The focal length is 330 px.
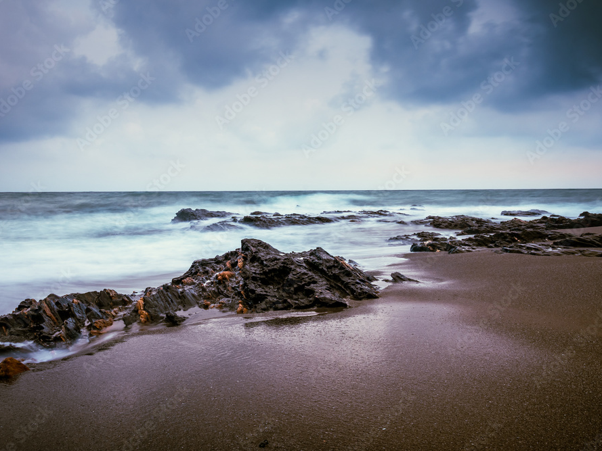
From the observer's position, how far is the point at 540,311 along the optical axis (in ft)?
11.8

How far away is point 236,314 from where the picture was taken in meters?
4.06

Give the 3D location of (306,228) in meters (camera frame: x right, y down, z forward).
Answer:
(0.26, 0.14, 16.87)

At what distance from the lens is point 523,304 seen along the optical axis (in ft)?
12.7

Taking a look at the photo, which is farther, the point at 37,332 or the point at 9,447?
the point at 37,332

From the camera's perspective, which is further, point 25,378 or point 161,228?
point 161,228

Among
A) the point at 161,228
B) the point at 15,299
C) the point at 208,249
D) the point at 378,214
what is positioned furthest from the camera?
the point at 378,214

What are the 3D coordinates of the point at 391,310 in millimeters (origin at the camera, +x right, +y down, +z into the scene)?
(1031, 982, 3854)

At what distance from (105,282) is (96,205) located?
28259mm

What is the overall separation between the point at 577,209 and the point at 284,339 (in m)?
32.4

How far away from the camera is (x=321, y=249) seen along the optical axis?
18.4 feet

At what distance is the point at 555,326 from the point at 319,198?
1595 inches

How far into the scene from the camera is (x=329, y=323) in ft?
11.5

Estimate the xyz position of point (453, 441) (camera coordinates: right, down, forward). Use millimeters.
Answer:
(766, 1093, 1698)

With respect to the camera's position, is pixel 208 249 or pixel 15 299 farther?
pixel 208 249

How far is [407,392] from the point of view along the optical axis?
2117 millimetres

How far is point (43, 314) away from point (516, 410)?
4.35 metres

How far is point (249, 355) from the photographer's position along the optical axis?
275 cm

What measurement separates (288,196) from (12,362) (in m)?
41.5

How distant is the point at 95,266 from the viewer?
8253 millimetres

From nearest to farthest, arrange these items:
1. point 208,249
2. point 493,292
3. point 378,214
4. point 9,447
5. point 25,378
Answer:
point 9,447
point 25,378
point 493,292
point 208,249
point 378,214

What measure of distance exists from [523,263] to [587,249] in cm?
211

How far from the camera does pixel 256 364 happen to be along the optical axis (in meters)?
2.58
